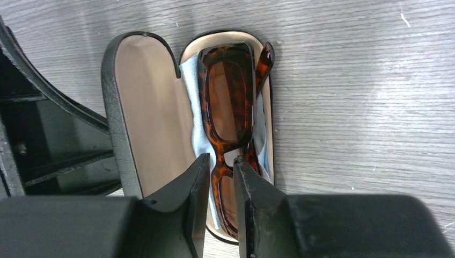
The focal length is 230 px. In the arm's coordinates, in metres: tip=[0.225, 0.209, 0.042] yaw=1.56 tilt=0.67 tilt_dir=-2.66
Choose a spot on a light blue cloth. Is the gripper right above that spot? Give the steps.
Light blue cloth: at (203, 147)
Spot straight below the gripper: (220, 160)
Error right in the image ≈ -0.011 m
Error up in the image ≈ 0.008 m
Image right, in the arm's axes = (cos(yaw), sin(yaw)) = (cos(1.56), sin(1.56)) = (0.011, 1.000)
Image up, in the arm's axes = (-sin(yaw), cos(yaw)) = (-1.000, 0.011)
Move = error right × image right + error up × image up = -0.011 × (0.011, 1.000) + 0.008 × (-1.000, 0.011) = (-0.008, -0.011) m
Target = tip + move = (0.225, 0.209) + (-0.008, -0.011) = (0.217, 0.198) m
Length of the move = √((-0.008)² + (-0.011)²) = 0.014 m
Lined up (within 0.02 m)? 0.014 < 0.02, so yes
